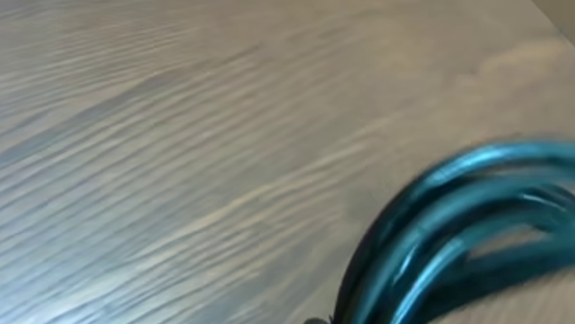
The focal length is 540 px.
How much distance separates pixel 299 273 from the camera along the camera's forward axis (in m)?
0.393

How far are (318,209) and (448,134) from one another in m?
0.188

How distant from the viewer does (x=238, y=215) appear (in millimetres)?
400

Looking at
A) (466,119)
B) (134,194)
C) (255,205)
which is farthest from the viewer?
(466,119)

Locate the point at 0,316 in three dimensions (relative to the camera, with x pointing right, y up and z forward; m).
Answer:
(-0.154, -0.084, 0.315)

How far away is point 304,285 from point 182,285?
85mm

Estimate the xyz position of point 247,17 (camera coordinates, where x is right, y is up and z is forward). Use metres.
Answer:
(-0.036, 0.136, 0.515)

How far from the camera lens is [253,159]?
16.95 inches

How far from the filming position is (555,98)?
653 millimetres

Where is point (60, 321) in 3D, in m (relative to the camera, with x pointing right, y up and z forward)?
(-0.126, -0.090, 0.323)

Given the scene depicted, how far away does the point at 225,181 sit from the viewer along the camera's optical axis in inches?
16.18

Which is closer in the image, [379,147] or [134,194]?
[134,194]

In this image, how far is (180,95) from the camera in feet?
1.436

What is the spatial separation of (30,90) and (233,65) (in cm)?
15.6

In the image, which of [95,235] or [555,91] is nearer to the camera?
[95,235]

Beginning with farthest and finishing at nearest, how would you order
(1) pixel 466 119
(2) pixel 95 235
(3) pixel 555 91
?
(3) pixel 555 91 → (1) pixel 466 119 → (2) pixel 95 235

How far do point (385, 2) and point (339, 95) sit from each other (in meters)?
0.178

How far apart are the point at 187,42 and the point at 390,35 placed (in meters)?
0.233

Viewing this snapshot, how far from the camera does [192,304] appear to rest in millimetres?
353

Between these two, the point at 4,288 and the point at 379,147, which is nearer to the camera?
the point at 4,288

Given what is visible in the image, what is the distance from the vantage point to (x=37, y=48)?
16.29 inches

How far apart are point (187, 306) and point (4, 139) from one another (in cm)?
15.8

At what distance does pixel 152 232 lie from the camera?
0.370m
